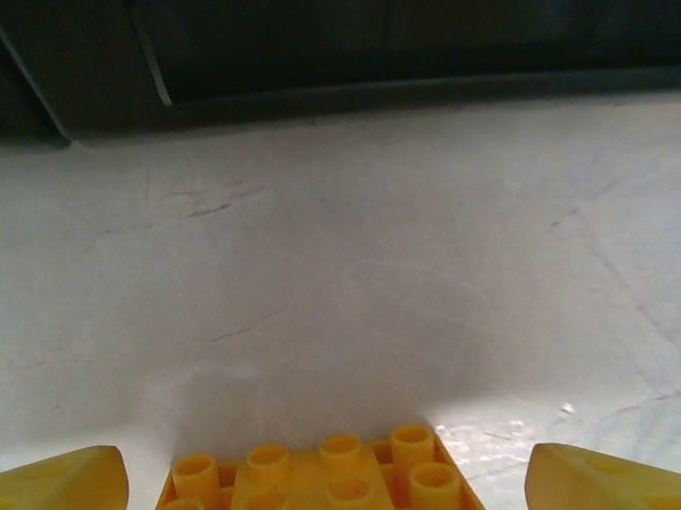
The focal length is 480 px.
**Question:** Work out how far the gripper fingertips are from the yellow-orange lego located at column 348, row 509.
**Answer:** 0.9 centimetres

